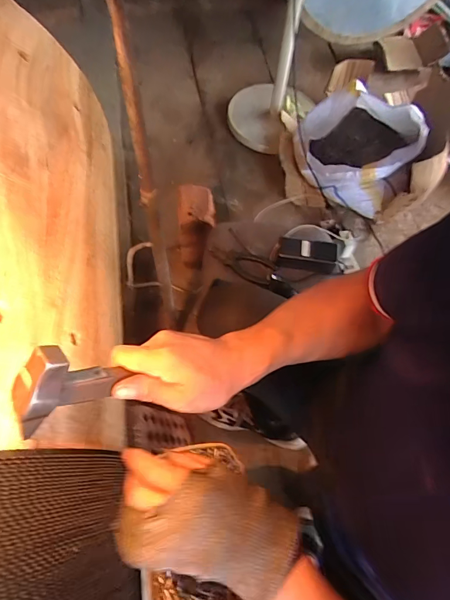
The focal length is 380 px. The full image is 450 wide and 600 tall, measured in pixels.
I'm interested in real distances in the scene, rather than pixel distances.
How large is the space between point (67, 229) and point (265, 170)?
913 millimetres

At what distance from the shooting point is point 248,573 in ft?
1.000

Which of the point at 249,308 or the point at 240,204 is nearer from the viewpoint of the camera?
the point at 249,308

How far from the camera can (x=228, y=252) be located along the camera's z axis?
2.728 feet

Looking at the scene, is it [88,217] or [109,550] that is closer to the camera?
[109,550]

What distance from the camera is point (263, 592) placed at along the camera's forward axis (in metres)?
0.304

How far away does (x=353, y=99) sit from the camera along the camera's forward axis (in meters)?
1.159

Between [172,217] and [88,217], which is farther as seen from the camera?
[172,217]

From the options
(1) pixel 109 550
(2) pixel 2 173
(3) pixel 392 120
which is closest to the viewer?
(1) pixel 109 550

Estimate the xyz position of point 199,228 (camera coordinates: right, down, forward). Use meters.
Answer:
(-0.062, -0.172, 0.913)

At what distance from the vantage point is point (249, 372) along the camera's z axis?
0.375 m

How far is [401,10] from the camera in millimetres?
1316

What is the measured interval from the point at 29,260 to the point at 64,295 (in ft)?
0.172

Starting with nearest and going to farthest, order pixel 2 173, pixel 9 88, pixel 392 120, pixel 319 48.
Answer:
pixel 2 173 → pixel 9 88 → pixel 392 120 → pixel 319 48

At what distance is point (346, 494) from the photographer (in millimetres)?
421

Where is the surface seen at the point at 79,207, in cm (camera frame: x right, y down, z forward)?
(-19.4, -12.3, 50.4)

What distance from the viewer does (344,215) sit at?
1.222 meters

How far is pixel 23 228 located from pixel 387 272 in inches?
15.52

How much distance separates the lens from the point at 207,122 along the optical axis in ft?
4.641

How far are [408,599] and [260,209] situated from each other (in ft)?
3.403

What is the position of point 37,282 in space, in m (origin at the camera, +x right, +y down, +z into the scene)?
(-0.194, -0.019, 0.392)

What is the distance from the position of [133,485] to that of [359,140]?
1268 mm

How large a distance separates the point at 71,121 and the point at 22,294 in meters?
0.321
